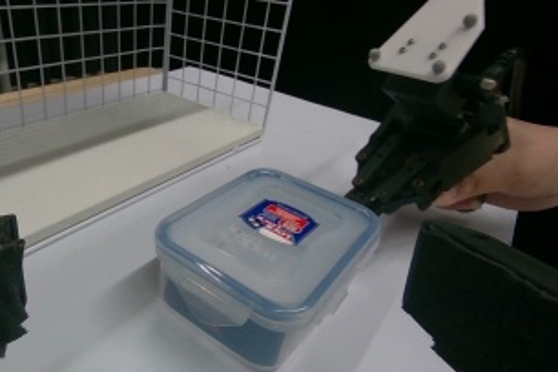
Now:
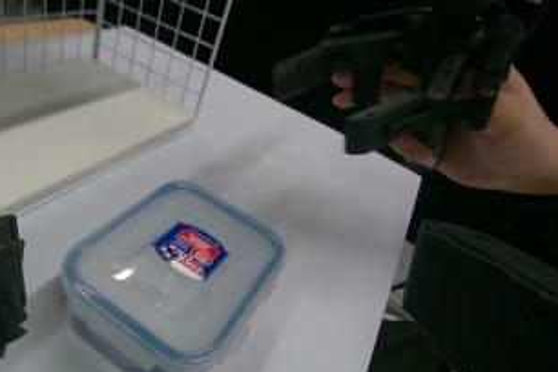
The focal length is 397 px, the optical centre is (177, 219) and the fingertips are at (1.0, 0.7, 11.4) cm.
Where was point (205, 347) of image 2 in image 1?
[300, 300]
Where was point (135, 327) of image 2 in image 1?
[227, 280]
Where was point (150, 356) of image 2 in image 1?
[243, 307]
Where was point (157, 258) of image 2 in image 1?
[246, 226]
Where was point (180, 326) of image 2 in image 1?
[273, 282]
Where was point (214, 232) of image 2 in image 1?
[301, 207]
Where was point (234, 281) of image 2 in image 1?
[327, 248]
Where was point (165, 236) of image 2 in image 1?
[252, 209]
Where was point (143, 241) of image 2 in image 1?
[230, 214]
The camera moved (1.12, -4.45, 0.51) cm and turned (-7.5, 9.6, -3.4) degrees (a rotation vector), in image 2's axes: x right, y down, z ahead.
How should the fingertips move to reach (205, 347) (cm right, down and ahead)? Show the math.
Same point in image 1: (300, 300)
Lens distortion: small
With the camera's turn undone = (300, 300) rotated by (7.5, -9.6, 3.4) degrees = (225, 250)
Shift in y = 250 − 347 = -97 px
Pixels from centre = 250 − 219 = 31 px
Depth = (focal length × move down − pixels from centre × move ahead) / shift = (397 × (-4.45) − 31 × 0.51) / (-97) = (-1766.65 − 15.81) / (-97) = -1782.46 / (-97) = 18.4 cm
Right of the camera = (x − centre x) × depth / focal length = (205 − 177) × 18.4 / 397 = 1.3 cm
Down from the camera = (y − centre y) × depth / focal length = (347 − 219) × 18.4 / 397 = 5.9 cm
From the fingertips = (right, down, depth) − fingertips = (1.3, 5.9, 18.4) − (1.0, 0.7, 11.4) = (0.3, 5.2, 7.0) cm
Between the fingers? no
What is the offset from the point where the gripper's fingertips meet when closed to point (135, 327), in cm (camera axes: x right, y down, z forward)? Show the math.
Same point in image 1: (227, 280)
Lens distortion: small
With the camera's turn undone = (227, 280) rotated by (7.5, -9.6, 3.4) degrees = (158, 228)
Shift in y = 228 − 327 = -99 px
Pixels from centre = 228 − 219 = 9 px
Depth = (focal length × move down − pixels from centre × move ahead) / shift = (397 × (-4.45) − 9 × 0.51) / (-99) = (-1766.65 − 4.59) / (-99) = -1771.24 / (-99) = 17.9 cm
Right of the camera = (x − centre x) × depth / focal length = (135 − 177) × 17.9 / 397 = -1.9 cm
Down from the camera = (y − centre y) × depth / focal length = (327 − 219) × 17.9 / 397 = 4.9 cm
From the fingertips = (right, down, depth) − fingertips = (-1.9, 4.9, 17.9) − (1.0, 0.7, 11.4) = (-2.9, 4.2, 6.5) cm
Between the fingers? no
